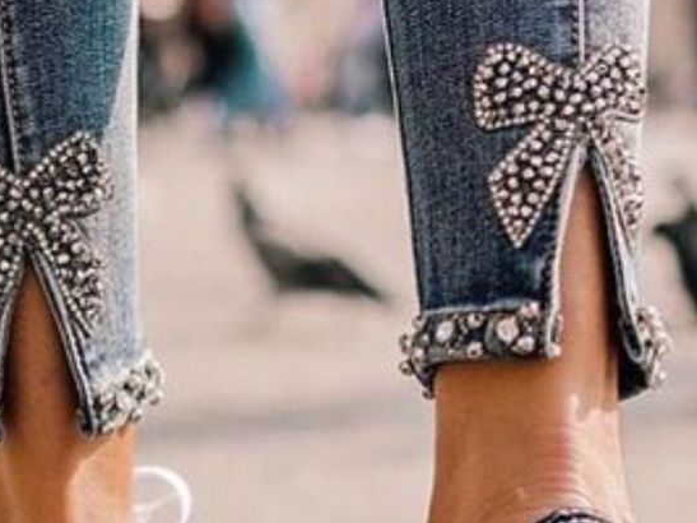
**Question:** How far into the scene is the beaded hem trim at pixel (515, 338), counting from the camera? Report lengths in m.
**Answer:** about 1.43 m

